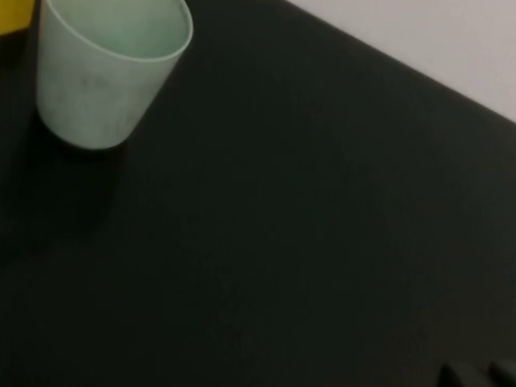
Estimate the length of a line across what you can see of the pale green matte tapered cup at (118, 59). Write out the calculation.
True size ≈ 8.0 cm
Edges: (37, 59), (179, 59)
Size in the image = 179 − 37 = 142 px
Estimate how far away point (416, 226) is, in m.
0.479
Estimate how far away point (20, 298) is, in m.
0.318
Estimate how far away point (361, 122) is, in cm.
52.4
